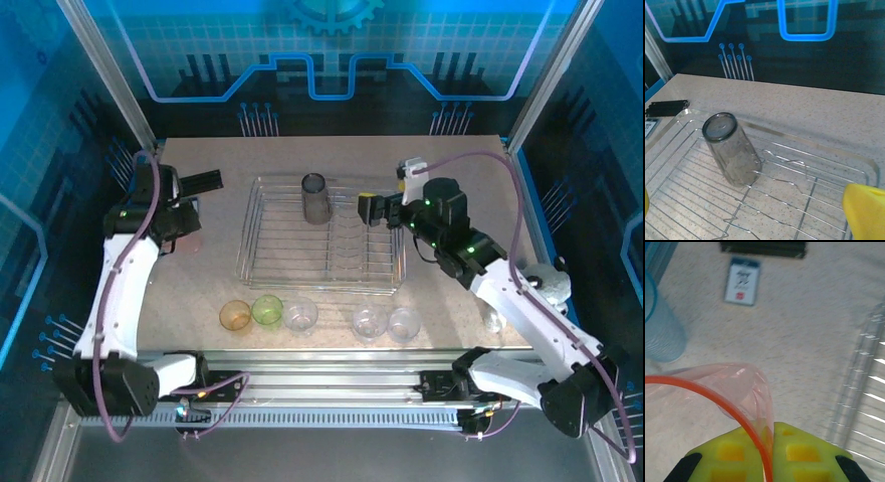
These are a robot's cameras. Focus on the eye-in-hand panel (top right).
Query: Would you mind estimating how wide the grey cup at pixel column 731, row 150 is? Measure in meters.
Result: About 0.067 meters, judging by the image.
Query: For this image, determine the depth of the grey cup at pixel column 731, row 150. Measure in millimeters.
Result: The camera is 316 millimeters from the grey cup at pixel column 731, row 150.
